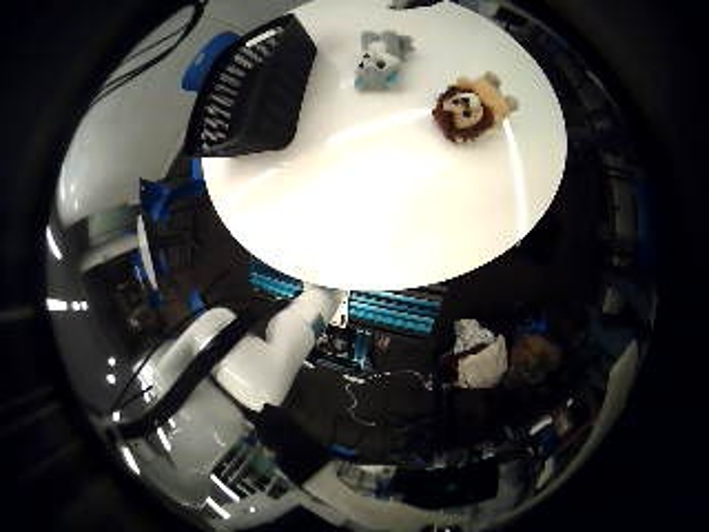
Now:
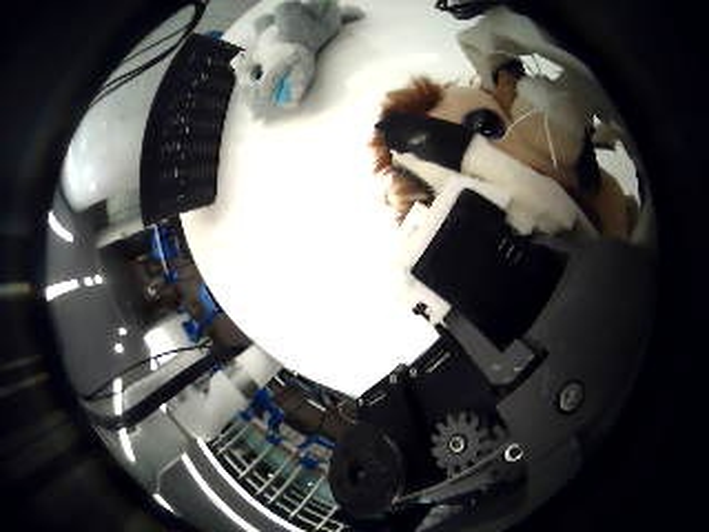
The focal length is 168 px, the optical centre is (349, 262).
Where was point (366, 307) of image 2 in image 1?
[438, 181]
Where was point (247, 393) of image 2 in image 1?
[316, 328]
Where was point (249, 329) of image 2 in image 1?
[308, 265]
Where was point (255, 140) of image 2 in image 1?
[350, 105]
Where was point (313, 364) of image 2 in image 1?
[392, 261]
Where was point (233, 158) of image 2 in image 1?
[321, 111]
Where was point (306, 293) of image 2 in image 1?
[395, 186]
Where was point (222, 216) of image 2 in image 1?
[299, 154]
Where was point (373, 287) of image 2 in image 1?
[440, 168]
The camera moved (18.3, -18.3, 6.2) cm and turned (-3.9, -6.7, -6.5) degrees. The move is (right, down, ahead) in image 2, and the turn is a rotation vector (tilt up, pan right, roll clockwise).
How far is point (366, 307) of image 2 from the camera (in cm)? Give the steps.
Match in image 1: (438, 181)
Lens distortion: too large to triangulate
Depth by eye ≈ 16.5 cm
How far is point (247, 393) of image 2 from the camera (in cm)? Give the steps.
Match in image 1: (316, 328)
Lens distortion: too large to triangulate
Depth by eye ≈ 26.6 cm
